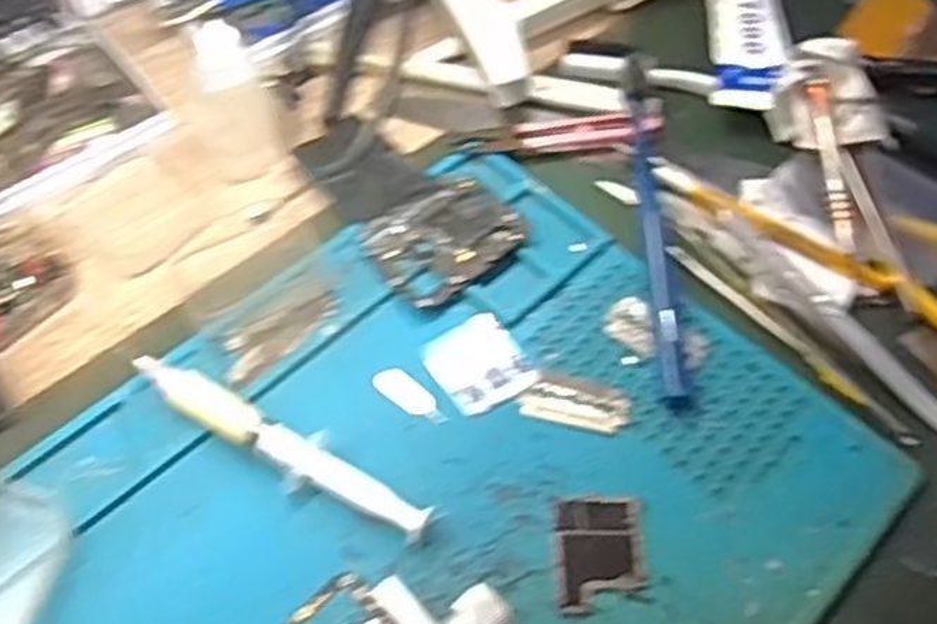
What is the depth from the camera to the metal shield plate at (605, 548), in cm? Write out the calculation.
Edges: (584, 497), (583, 613)
Physical span parallel to the image plane ≈ 4.3 cm
Apparent span = √((584 − 583)² + (613 − 497)²) = 116 px
Focal length ≈ 960 px
Distance from the camera = focal length × physical span ÷ apparent span = 960 × 4.3 ÷ 116 = 35.6 cm
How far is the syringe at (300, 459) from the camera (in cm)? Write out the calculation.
Edges: (136, 361), (423, 534)
Physical span parallel to the image plane ≈ 12.9 cm
Apparent span = √((423 − 136)² + (534 − 361)²) = 335 px
Distance from the camera = focal length × physical span ÷ apparent span = 960 × 12.9 ÷ 335 = 37.0 cm
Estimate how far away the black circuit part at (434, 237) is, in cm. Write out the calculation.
Edges: (389, 289), (514, 207)
Physical span parallel to the image plane ≈ 6.8 cm
Apparent span = √((514 − 389)² + (289 − 207)²) = 149 px
Distance from the camera = focal length × physical span ÷ apparent span = 960 × 6.8 ÷ 149 = 43.8 cm
